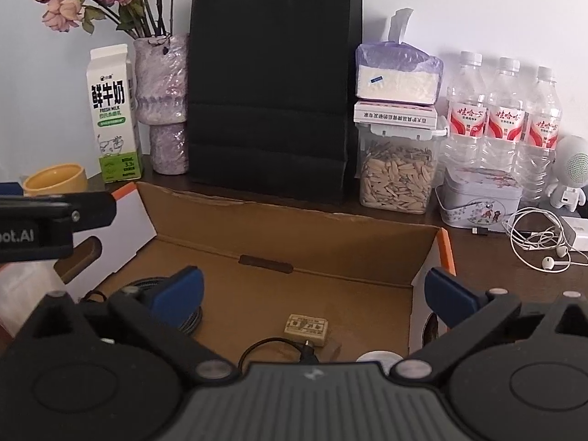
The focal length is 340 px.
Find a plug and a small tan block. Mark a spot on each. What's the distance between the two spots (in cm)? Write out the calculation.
Plug: pixel (307, 354), depth ≈ 23.2 cm
Small tan block: pixel (309, 326), depth ≈ 24.9 cm
Gap in the image plane ≈ 1.6 cm
Depth gap = 24.9 - 23.2 = 1.7 cm
Total distance = √(gap in the image plane² + depth gap²) = √(1.6² + 1.7²) = 2.3 cm
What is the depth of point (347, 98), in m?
0.416
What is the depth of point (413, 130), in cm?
39.2
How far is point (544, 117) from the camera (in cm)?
41.1
